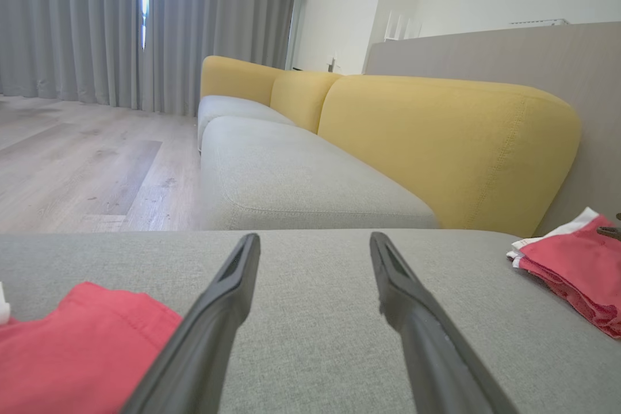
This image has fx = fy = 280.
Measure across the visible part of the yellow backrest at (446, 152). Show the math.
Physical size ~ 41.5 cm
Edges: (439, 219), (454, 80)
Size in pixels = sqrt((454 - 439)**2 + (219 - 80)**2) = 140 px
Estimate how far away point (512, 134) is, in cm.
63.5
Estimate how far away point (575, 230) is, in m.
0.38
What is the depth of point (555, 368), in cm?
23.2
